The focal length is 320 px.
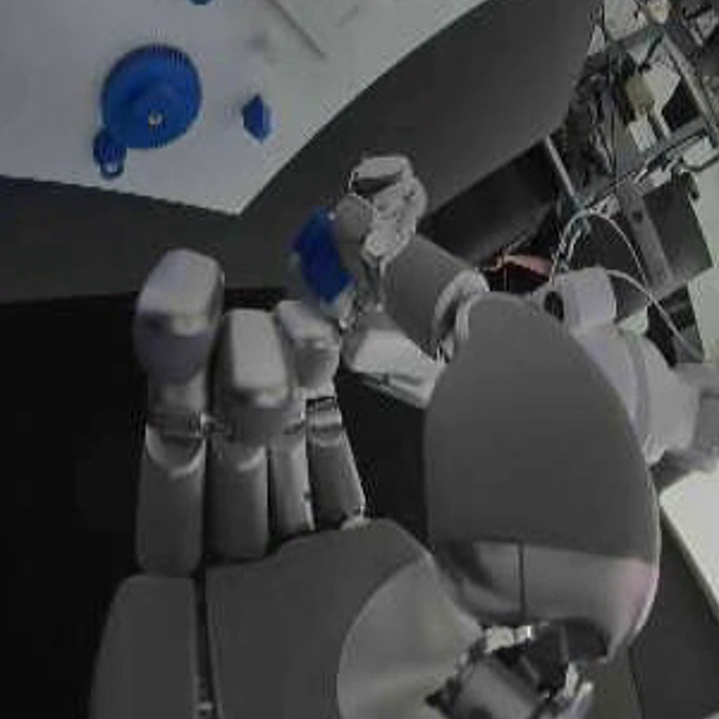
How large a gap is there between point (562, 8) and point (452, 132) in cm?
19.3

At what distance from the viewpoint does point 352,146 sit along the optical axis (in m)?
0.316

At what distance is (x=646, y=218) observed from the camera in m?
0.843

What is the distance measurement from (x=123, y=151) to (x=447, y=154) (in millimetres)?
422

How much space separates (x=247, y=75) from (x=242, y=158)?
7.8 cm

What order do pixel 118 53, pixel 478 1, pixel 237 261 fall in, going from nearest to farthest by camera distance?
1. pixel 118 53
2. pixel 478 1
3. pixel 237 261

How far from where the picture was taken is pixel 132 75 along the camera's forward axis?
0.119m

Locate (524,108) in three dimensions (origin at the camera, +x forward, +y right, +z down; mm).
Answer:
(384, 245, -297)

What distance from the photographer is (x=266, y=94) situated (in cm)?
19.7

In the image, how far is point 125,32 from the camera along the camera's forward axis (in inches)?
4.12

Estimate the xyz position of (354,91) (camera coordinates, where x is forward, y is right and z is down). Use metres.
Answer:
(0.239, -0.005, -0.183)

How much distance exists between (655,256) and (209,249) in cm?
136.0

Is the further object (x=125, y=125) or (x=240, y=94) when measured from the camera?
(x=240, y=94)

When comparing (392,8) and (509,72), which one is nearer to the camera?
(392,8)

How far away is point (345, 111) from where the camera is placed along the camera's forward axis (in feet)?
0.846

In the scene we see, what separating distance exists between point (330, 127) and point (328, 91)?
4.6 centimetres

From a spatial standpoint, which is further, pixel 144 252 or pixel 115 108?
pixel 144 252

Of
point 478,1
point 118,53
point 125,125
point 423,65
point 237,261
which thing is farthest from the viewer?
point 237,261

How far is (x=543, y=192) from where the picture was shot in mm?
1175

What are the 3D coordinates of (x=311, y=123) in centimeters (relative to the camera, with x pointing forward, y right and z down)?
(25.2, -4.3, -16.6)

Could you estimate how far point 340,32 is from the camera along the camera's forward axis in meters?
0.171

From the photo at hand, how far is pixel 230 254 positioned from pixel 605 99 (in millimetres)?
1417

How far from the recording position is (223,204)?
0.951 ft
